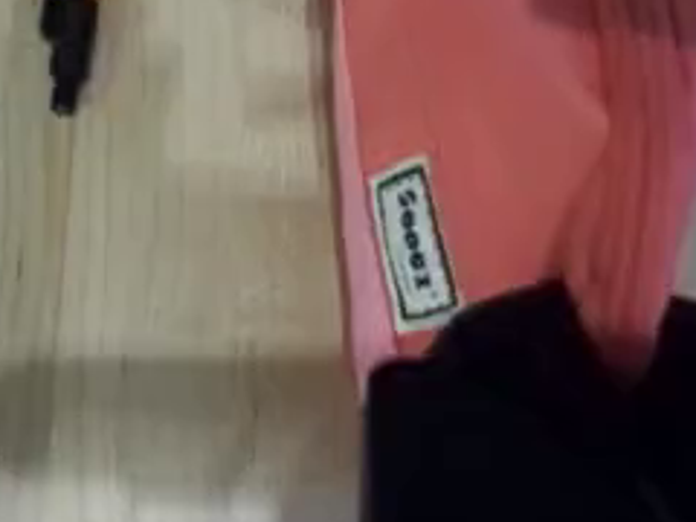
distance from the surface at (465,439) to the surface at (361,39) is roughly four inches
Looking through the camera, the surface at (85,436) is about ten inches away.
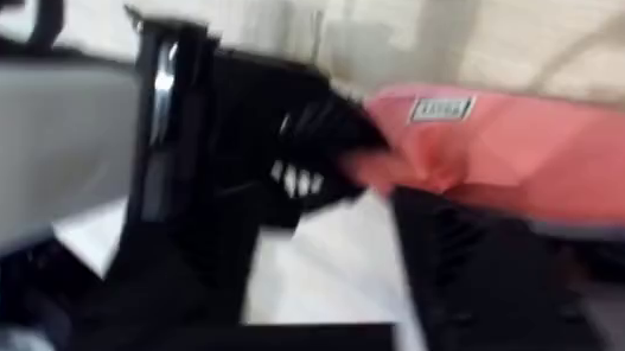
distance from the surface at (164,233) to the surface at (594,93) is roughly nine inches
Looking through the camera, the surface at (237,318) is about five inches away.
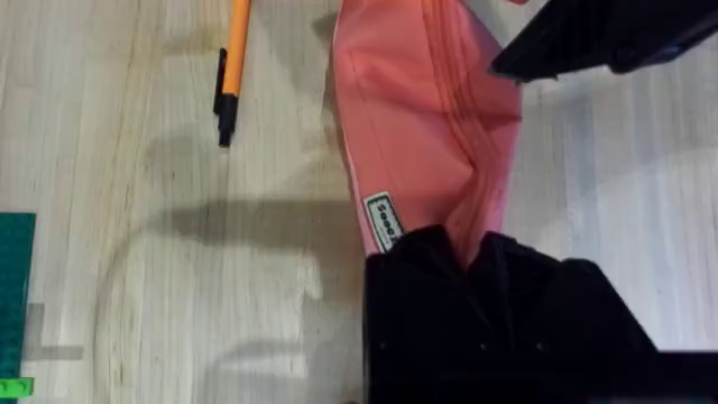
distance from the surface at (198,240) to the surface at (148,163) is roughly two inches
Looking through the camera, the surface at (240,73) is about ten inches away.
